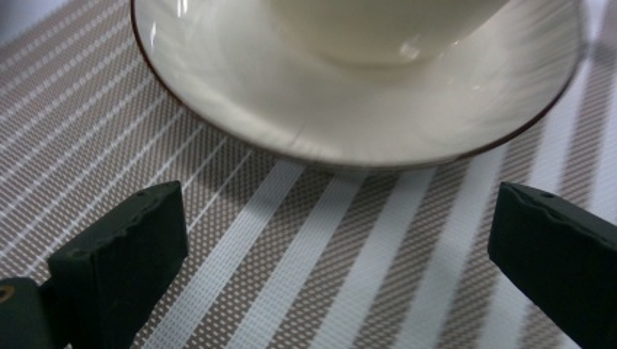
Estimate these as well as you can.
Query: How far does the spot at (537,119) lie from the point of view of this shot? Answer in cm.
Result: 9.8 cm
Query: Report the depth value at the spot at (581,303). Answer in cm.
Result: 6.4 cm
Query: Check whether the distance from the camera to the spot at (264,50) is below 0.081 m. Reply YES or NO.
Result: NO
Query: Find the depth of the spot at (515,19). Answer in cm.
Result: 14.4 cm
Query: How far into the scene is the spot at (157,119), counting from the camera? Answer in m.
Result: 0.136 m
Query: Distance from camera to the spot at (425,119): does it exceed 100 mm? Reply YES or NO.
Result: YES
